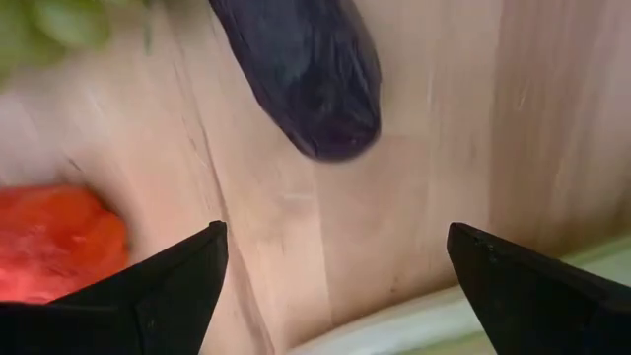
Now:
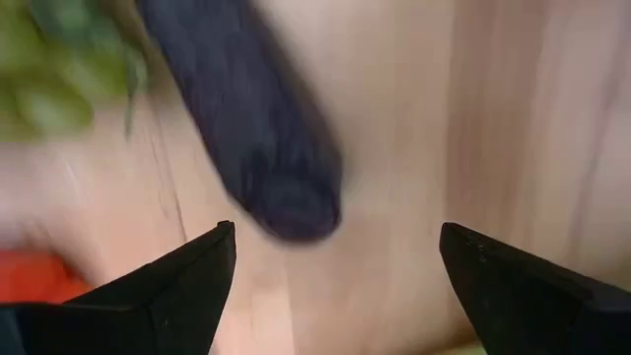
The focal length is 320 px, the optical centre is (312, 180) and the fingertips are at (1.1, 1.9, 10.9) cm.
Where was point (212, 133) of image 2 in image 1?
[242, 32]
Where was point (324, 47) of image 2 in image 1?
out of view
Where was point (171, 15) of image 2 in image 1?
out of view
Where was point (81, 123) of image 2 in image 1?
[101, 39]
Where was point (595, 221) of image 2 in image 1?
out of view
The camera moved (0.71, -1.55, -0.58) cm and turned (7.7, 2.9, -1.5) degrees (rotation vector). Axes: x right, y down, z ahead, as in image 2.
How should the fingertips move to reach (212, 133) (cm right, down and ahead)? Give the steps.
Match in image 1: (242, 32)
Lens distortion: small
With the camera's turn undone = (242, 32) rotated by (-7.7, -2.9, 1.5) degrees = (232, 78)
Shift in y = 78 - 133 = -55 px
Pixels from centre = 78 - 180 = -102 px
Depth = (focal length * move down - pixels from centre * move ahead) / shift = (320 * (-1.55) - (-102) * (-0.58)) / (-55) = (-496 - 59.16) / (-55) = -555.16 / (-55) = 10.1 cm
Right of the camera = (x - centre x) * depth / focal length = (212 - 312) * 10.1 / 320 = -3.2 cm
Down from the camera = (y - centre y) * depth / focal length = (133 - 180) * 10.1 / 320 = -1.5 cm
Offset = (right, down, depth) - fingertips = (-3.2, -1.5, 10.1) - (1.1, 1.9, 10.9) = (-4.3, -3.4, -0.8) cm
Between the fingers? no
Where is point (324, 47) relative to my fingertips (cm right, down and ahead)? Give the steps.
Match in image 1: out of view, so can't triangulate
Depth by eye ~ 11.1 cm
Right of the camera = (x - centre x) * depth / focal length = (324 - 312) * 11.1 / 320 = 0.4 cm
Down from the camera = (y - centre y) * depth / focal length = (47 - 180) * 11.1 / 320 = -4.6 cm
Offset = (right, down, depth) - fingertips = (0.4, -4.6, 11.1) - (1.1, 1.9, 10.9) = (-0.7, -6.5, 0.2) cm
Between the fingers? no
